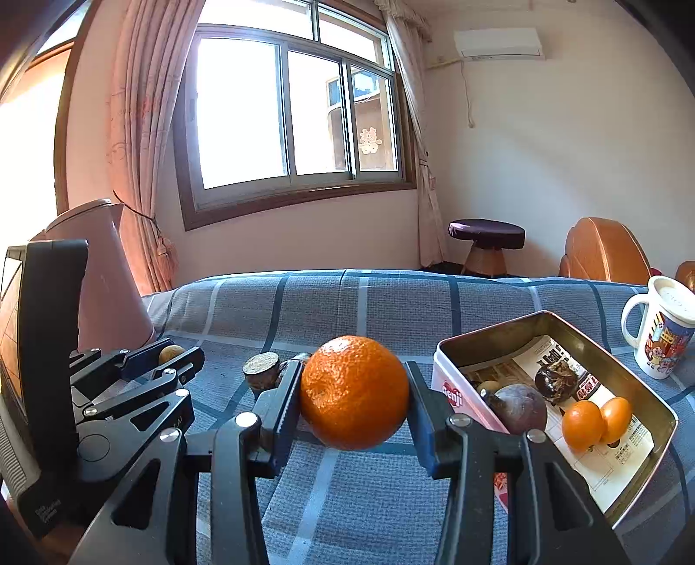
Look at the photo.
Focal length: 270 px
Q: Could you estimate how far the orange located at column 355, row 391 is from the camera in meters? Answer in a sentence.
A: It's 0.088 metres away.
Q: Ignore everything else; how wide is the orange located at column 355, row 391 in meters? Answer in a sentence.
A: It's about 0.041 metres across.
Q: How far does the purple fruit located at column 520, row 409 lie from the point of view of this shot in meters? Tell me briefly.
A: 0.130 metres from the camera.
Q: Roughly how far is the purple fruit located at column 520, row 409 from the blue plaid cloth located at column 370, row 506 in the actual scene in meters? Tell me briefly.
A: Around 0.111 metres.
